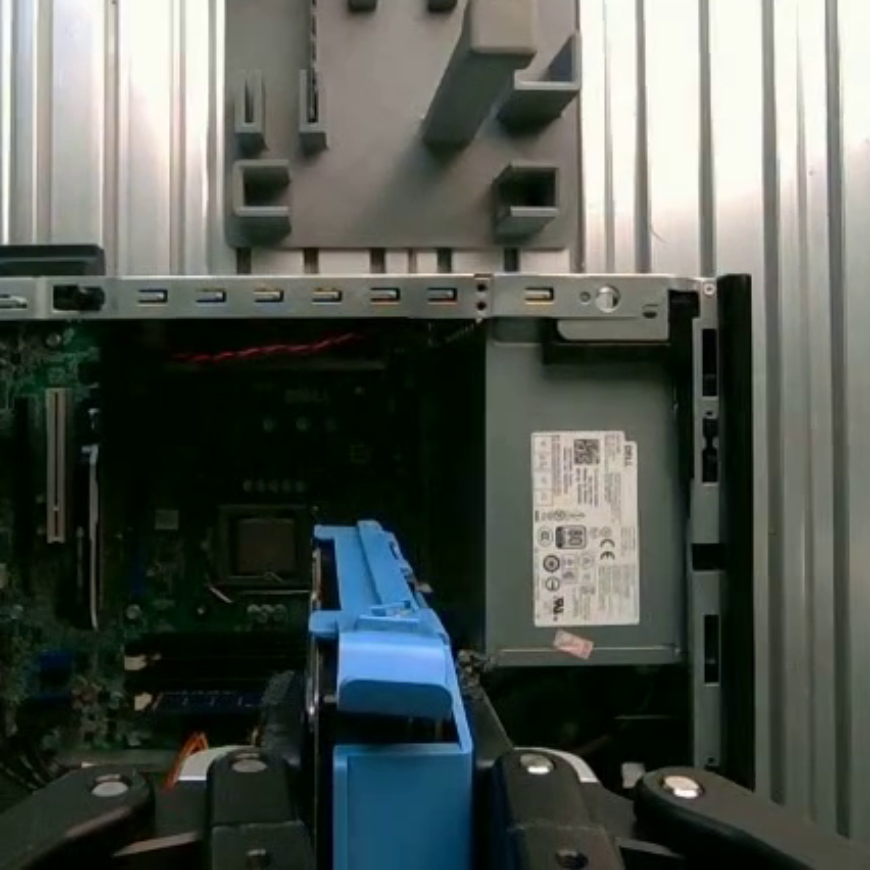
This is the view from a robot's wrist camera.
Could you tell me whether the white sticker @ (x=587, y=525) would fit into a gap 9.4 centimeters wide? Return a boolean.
True
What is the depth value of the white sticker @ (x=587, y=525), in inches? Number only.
12.7
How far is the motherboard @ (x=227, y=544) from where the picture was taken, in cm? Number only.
45.5
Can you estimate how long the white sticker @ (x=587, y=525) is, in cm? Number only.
7.7
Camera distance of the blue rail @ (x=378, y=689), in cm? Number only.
12.0
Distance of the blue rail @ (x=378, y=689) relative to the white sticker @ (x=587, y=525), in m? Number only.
0.223
